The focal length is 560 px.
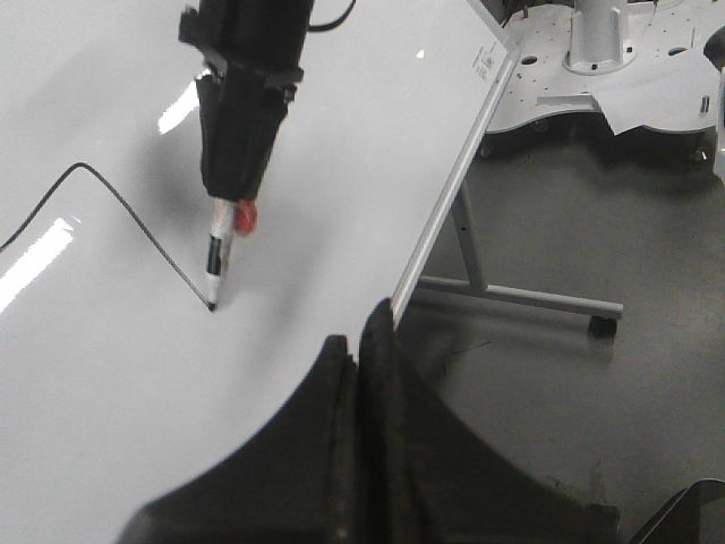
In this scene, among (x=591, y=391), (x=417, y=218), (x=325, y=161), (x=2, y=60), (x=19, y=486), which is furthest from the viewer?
(x=591, y=391)

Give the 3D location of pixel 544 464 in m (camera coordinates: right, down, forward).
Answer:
(0.340, 0.403, 1.056)

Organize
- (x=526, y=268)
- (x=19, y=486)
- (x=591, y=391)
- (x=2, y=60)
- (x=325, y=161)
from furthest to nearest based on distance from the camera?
1. (x=526, y=268)
2. (x=591, y=391)
3. (x=325, y=161)
4. (x=2, y=60)
5. (x=19, y=486)

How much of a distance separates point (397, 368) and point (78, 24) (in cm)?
39.7

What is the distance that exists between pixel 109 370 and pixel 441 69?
1.314 feet

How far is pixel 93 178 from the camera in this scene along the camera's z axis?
1.246 ft

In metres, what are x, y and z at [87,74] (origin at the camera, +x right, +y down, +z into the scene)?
(-0.191, -0.121, 0.390)

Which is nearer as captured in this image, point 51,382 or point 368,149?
point 51,382

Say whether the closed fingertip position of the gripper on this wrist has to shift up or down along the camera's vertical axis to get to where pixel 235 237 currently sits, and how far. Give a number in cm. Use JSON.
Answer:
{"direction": "up", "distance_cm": 4.1}

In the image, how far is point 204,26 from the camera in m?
0.317

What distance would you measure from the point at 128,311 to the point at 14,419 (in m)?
0.084

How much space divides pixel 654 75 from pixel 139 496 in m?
1.594

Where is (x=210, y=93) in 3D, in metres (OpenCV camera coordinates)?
(-0.092, -0.093, 0.336)

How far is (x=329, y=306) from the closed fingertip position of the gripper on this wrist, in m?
0.305

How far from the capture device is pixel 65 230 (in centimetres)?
36.0

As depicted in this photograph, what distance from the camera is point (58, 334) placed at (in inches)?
13.31

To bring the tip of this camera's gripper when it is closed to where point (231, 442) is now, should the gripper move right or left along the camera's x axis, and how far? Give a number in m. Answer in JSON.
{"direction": "left", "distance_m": 0.084}

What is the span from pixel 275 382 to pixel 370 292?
10.9 centimetres

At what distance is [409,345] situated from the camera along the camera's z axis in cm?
132.7

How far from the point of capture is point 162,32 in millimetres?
425

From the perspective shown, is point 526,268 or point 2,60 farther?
point 526,268

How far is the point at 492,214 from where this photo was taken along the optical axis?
1.539 meters

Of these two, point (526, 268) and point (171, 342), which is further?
point (526, 268)

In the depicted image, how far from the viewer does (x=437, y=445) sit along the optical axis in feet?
0.234

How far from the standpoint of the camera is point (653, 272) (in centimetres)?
127.2

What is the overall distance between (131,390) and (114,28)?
10.01 inches

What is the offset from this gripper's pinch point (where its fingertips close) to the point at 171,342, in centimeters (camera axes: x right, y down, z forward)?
(-12.2, 2.6, 24.1)
